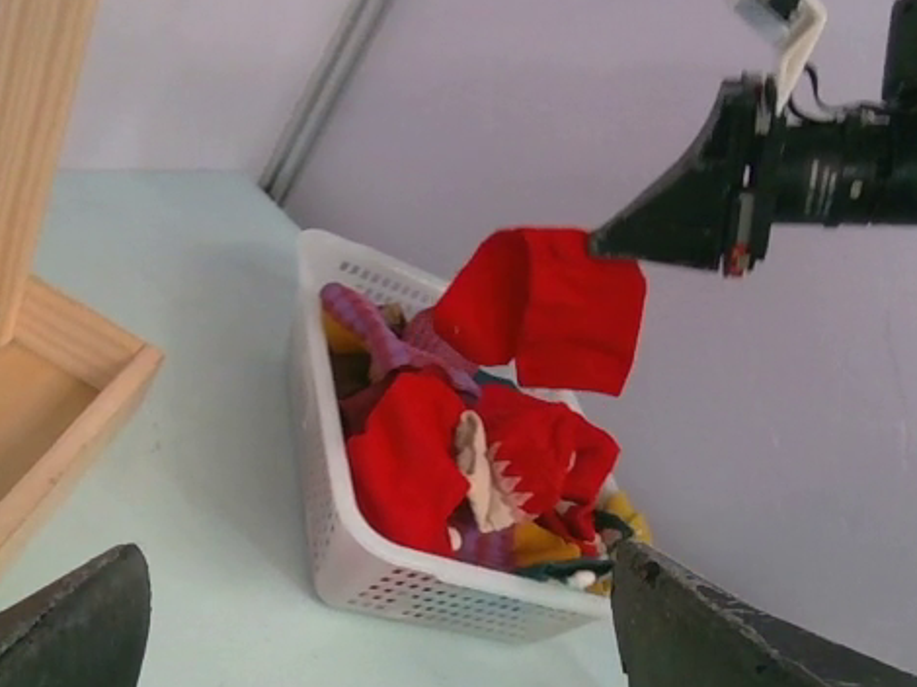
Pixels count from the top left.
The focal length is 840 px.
Would the gripper still be short of the sock at (543, 307) after advancing 530 mm in the direction it points?
Answer: Nope.
Sideways, where's the sock at (543, 307) compared to the fingertips?
Answer: Right 103 mm.
